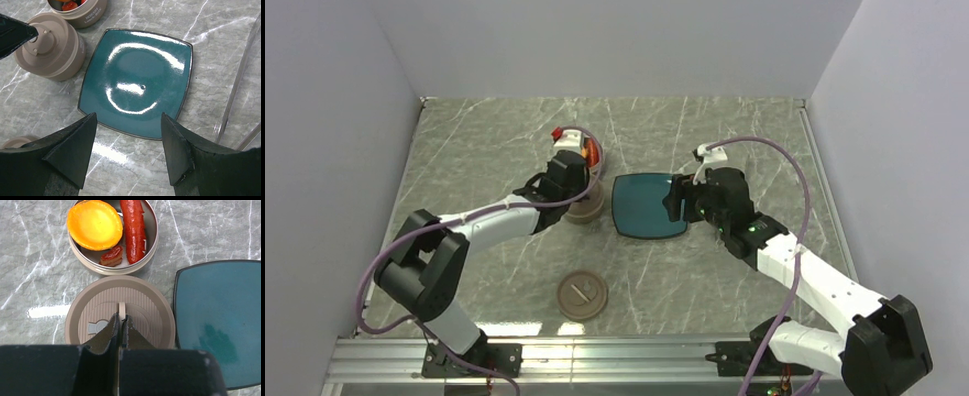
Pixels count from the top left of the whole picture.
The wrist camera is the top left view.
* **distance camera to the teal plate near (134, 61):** 11.6 inches
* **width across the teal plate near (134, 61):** 7.3 inches
